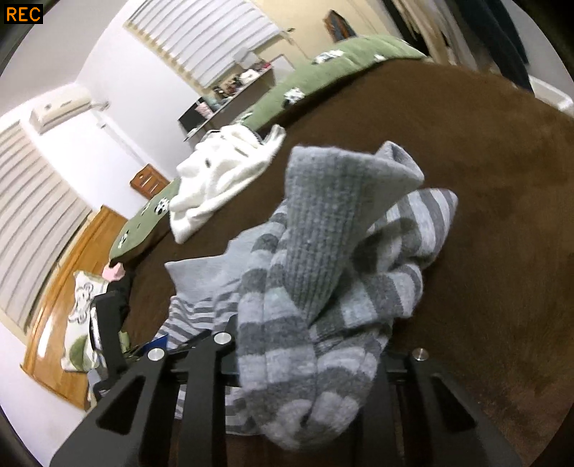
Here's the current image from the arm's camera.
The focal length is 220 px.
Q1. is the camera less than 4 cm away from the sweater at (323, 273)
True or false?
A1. False.

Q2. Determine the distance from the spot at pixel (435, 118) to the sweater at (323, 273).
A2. Roughly 35.4 cm.

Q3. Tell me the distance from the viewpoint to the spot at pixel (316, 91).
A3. Roughly 61.3 cm.

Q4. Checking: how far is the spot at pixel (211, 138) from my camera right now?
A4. Roughly 68.0 cm.

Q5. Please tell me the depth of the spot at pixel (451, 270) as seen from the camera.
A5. Roughly 13.9 cm.

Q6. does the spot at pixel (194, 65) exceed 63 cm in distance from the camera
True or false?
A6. True.

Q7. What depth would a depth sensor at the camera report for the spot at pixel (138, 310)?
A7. Roughly 62.9 cm.

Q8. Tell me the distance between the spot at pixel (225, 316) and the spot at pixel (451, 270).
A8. Roughly 22.4 cm.

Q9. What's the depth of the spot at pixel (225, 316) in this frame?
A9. Roughly 22.8 cm.

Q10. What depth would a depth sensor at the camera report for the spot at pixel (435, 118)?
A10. Roughly 25.1 cm.

